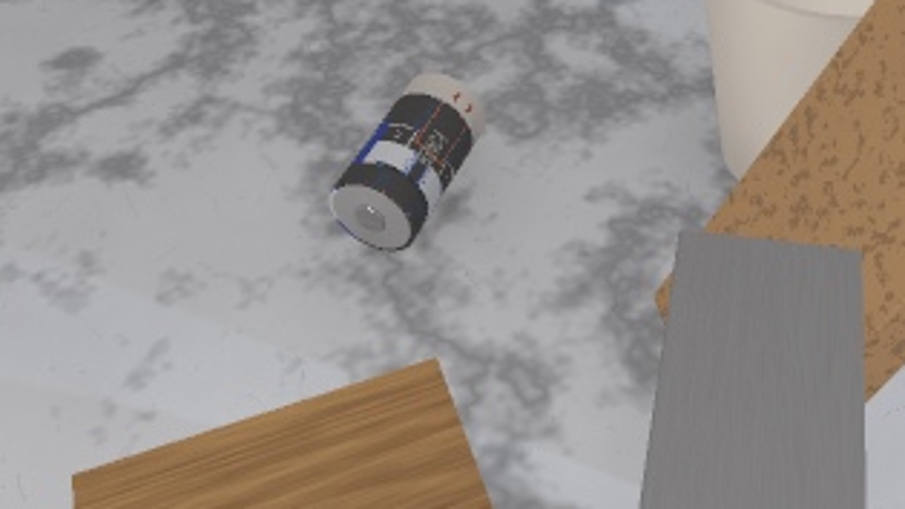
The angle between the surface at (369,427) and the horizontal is 0°.
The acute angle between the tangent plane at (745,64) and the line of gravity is 9°.
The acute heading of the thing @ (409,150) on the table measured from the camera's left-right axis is 65°.
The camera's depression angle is 48°.
